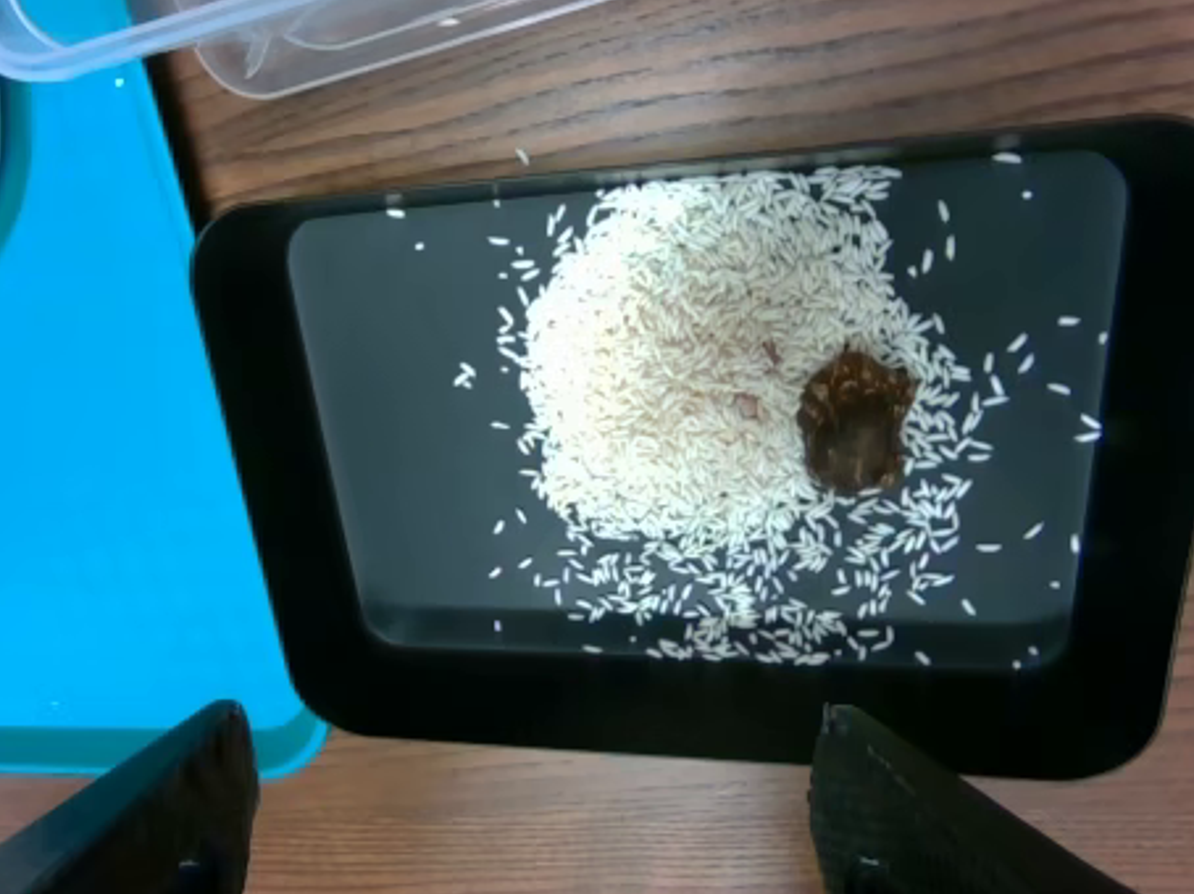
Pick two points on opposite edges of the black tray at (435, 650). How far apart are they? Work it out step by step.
Physical size ≈ 19.2 cm
Opposite edges: (717, 161), (774, 758)
Apparent size = sqrt((774 - 717)^2 + (758 - 161)^2) = 600 px
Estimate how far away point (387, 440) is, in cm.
30.0
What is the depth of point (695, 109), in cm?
24.0
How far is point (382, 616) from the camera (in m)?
0.330
